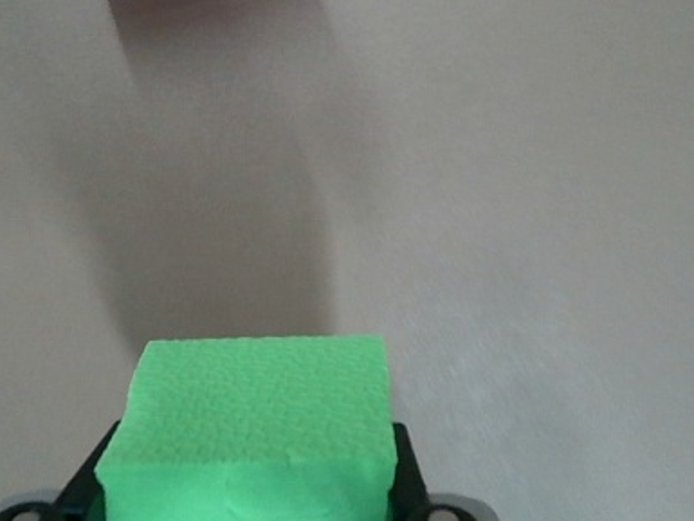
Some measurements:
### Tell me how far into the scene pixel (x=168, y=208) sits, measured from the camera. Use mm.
224

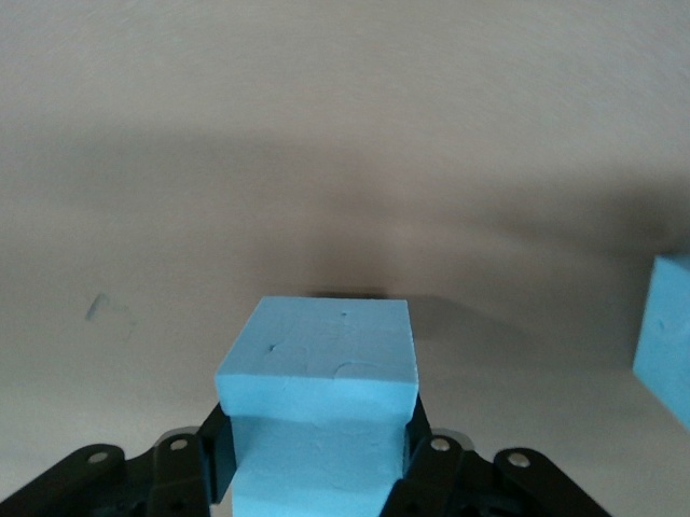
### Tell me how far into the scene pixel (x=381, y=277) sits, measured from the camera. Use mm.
196

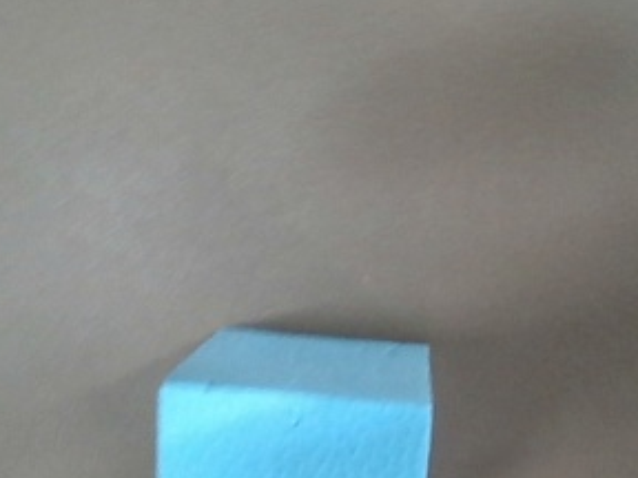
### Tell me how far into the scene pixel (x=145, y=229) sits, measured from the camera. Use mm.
245

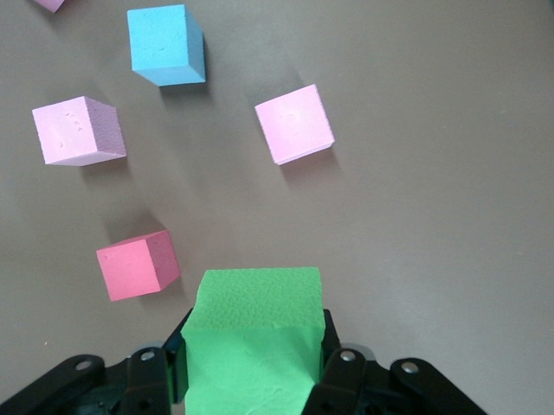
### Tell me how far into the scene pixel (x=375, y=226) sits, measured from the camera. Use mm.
394

